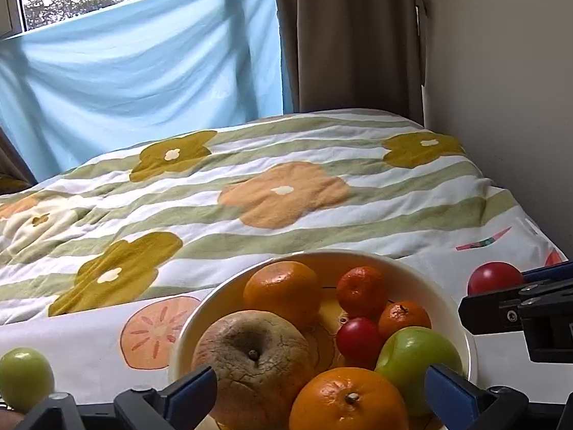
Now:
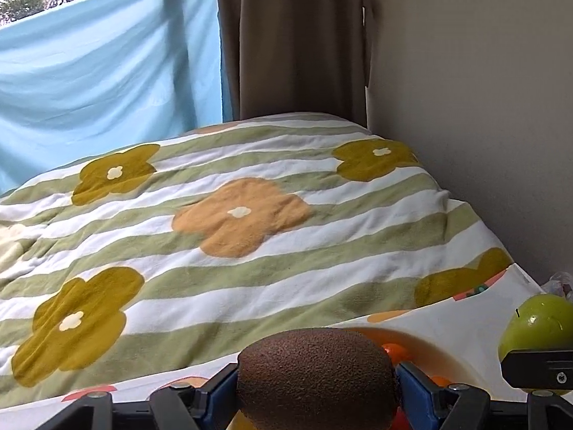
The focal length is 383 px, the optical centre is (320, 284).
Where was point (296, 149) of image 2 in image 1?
[347, 139]
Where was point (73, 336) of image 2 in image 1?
[108, 288]
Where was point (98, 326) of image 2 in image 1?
[132, 280]
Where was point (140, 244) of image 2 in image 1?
[185, 214]
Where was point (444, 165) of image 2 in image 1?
[495, 160]
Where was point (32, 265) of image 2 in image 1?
[85, 231]
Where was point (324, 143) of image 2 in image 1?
[375, 134]
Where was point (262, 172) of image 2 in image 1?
[310, 157]
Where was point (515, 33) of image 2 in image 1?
[554, 20]
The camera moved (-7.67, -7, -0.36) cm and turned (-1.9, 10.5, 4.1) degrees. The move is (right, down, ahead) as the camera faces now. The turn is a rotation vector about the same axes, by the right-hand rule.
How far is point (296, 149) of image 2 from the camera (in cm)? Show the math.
Match in image 1: (347, 139)
Lens distortion: too large to triangulate
Depth by eye: about 101.0 cm
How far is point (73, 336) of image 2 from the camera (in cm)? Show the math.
Match in image 1: (108, 288)
Lens distortion: too large to triangulate
Depth by eye: about 55.4 cm
